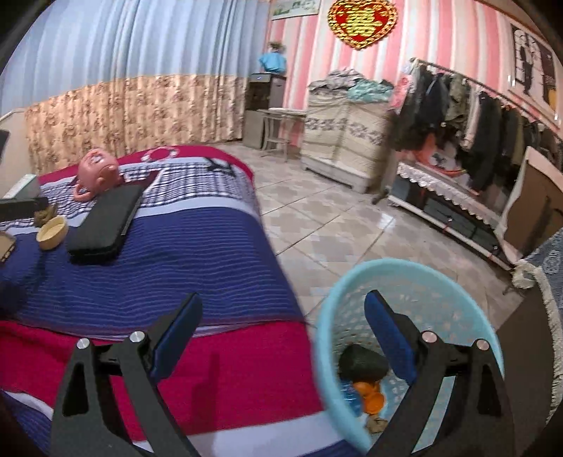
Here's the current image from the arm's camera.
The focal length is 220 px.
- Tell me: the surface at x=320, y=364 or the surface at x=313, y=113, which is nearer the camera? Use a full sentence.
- Weighing the surface at x=320, y=364 against the surface at x=313, y=113 for camera distance, the nearer is the surface at x=320, y=364.
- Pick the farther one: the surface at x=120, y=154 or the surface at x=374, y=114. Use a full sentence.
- Comparing how far the surface at x=120, y=154 and the surface at x=374, y=114 are from the camera, the farther is the surface at x=120, y=154.
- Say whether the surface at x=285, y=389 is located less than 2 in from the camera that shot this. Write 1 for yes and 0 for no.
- 0
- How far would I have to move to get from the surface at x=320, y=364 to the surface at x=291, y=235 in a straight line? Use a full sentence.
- Measured in 3D, the distance from the surface at x=320, y=364 to the surface at x=291, y=235 is 40 in.
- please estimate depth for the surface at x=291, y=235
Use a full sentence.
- Relative to the camera, the surface at x=291, y=235 sits at a depth of 45 in.
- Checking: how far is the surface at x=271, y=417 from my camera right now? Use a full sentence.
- The camera sees the surface at x=271, y=417 at a depth of 4 in.
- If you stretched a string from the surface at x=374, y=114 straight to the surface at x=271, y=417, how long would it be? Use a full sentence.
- The segment joining the surface at x=374, y=114 and the surface at x=271, y=417 has a length of 74 in.
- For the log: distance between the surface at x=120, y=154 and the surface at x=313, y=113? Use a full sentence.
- From the surface at x=120, y=154 to the surface at x=313, y=113 it is 82 in.
